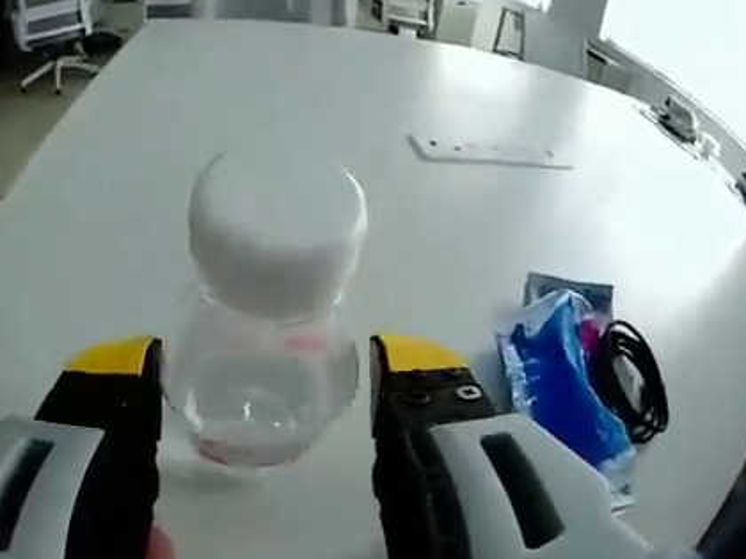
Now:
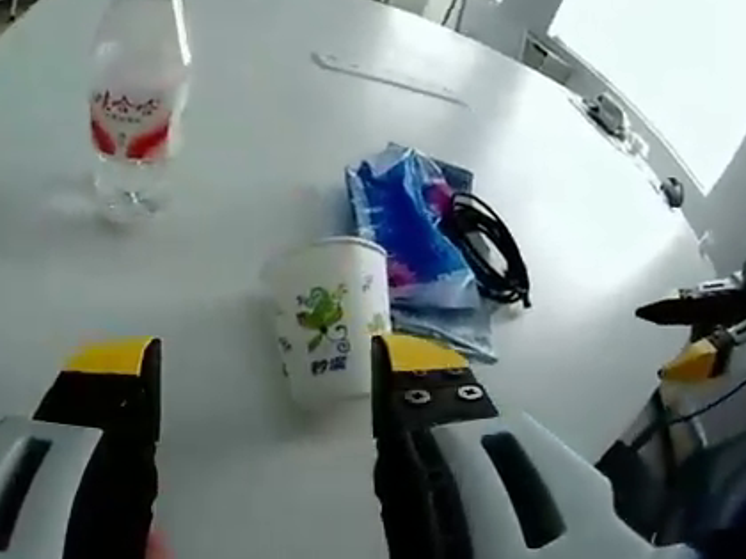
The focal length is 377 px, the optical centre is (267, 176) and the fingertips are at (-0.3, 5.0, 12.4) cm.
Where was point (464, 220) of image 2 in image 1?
[608, 349]
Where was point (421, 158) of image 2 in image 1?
[574, 299]
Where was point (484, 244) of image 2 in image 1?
[627, 372]
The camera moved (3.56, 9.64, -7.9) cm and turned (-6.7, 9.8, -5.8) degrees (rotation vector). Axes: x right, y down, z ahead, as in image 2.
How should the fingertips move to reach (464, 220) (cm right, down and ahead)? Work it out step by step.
Same point in image 1: (608, 349)
Lens distortion: too large to triangulate
Depth ≈ 31.3 cm
Right of the camera ≈ 18.3 cm
Down from the camera ≈ 4.1 cm
Offset = (right, down, depth) − fingertips = (18.3, 4.1, 31.3) − (-0.3, 5.0, 12.4) = (18.6, -0.9, 18.9) cm
Would closing now pinch that exact spot? no
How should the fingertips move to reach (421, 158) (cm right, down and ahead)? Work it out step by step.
Same point in image 1: (574, 299)
Lens distortion: too large to triangulate
Depth ≈ 31.1 cm
Right of the camera ≈ 13.6 cm
Down from the camera ≈ -1.6 cm
Offset = (right, down, depth) − fingertips = (13.6, -1.6, 31.1) − (-0.3, 5.0, 12.4) = (13.9, -6.6, 18.7) cm
Would closing now pinch that exact spot? no
